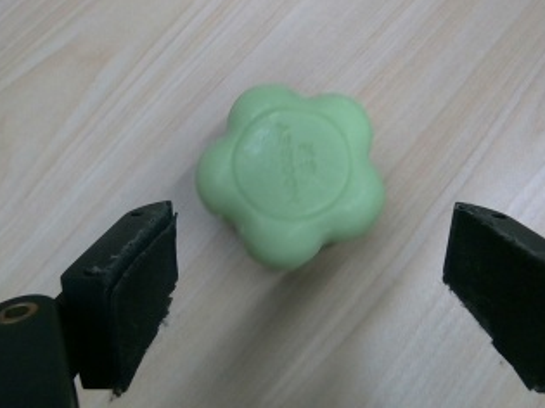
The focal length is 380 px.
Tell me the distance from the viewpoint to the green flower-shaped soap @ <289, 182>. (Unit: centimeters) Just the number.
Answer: 12.0
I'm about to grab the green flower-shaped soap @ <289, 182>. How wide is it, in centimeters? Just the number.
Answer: 6.1
